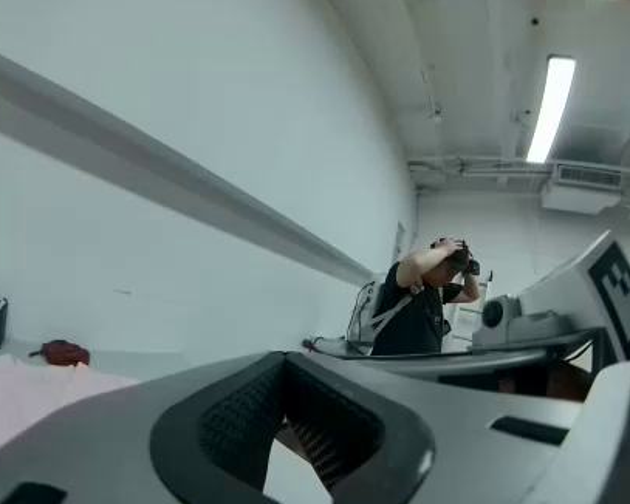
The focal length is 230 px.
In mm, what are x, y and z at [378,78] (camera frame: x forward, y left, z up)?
(1789, -613, 1541)

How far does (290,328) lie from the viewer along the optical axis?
148.9 centimetres

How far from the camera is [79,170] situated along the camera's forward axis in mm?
462

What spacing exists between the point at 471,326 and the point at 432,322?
235.9 centimetres

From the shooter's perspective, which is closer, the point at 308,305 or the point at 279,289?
the point at 279,289

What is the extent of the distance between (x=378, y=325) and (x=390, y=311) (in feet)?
0.30

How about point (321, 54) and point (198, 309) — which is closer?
point (198, 309)

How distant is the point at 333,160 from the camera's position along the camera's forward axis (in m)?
1.35

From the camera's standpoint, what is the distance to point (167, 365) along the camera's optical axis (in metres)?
0.70

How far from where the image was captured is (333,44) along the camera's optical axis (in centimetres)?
121.5

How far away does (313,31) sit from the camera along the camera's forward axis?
3.398 feet

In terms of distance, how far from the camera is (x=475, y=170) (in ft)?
8.61

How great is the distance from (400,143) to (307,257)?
6.515ft

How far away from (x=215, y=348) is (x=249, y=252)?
0.50 meters

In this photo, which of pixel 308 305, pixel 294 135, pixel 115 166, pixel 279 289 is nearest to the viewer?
pixel 115 166

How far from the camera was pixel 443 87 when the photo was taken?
1.86 meters

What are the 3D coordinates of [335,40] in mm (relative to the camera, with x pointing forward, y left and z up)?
(1229, -182, 1392)

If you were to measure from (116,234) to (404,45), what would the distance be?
2199mm

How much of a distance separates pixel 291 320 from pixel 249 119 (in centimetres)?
119.5

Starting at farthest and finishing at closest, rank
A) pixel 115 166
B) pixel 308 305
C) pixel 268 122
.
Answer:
pixel 308 305 > pixel 268 122 > pixel 115 166

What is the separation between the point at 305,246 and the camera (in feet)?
4.87

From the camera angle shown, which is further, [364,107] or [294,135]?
[364,107]

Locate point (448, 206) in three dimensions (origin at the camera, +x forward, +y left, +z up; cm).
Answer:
(336.5, -204.0, 67.5)
